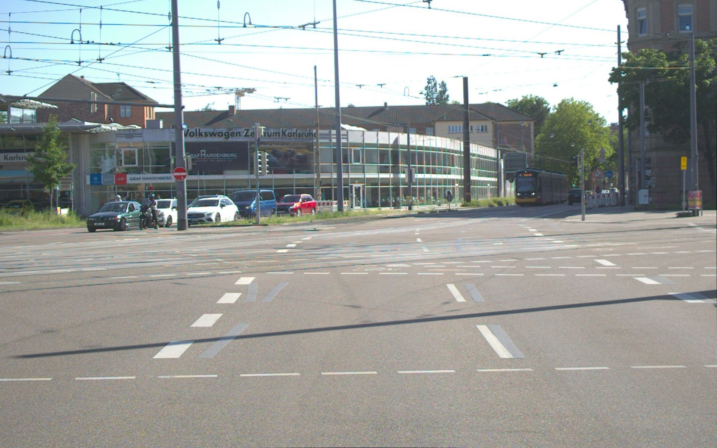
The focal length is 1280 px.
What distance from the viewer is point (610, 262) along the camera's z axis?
1025 inches

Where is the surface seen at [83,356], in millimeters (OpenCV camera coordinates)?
(-2677, 1337, 12542)

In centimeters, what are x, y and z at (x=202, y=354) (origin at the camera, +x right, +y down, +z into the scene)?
(-154, 134, 1278)

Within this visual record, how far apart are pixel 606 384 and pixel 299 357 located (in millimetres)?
3178

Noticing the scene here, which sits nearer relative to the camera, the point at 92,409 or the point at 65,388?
the point at 92,409

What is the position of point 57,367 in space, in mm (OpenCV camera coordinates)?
(-2758, 1355, 11808)

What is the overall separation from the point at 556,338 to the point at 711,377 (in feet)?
10.5

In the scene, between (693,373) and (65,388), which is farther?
(693,373)

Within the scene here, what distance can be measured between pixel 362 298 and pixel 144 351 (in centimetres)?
611

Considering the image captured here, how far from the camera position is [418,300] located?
1848cm

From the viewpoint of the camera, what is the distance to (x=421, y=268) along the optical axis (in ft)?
79.5

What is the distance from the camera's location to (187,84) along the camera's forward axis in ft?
180

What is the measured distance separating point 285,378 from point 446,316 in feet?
18.3

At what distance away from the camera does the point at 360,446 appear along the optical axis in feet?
26.1

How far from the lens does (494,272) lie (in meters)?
23.5

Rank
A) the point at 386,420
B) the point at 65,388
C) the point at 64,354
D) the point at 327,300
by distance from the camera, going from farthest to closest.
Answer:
the point at 327,300 > the point at 64,354 > the point at 65,388 > the point at 386,420

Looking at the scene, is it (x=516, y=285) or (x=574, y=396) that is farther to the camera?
(x=516, y=285)

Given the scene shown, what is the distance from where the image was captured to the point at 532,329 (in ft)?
49.1

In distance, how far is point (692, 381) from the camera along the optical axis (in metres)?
10.9

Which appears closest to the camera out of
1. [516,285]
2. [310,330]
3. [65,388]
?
[65,388]

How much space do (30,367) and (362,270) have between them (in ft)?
41.0

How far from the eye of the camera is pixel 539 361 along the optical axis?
479 inches

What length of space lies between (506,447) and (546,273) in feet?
51.3
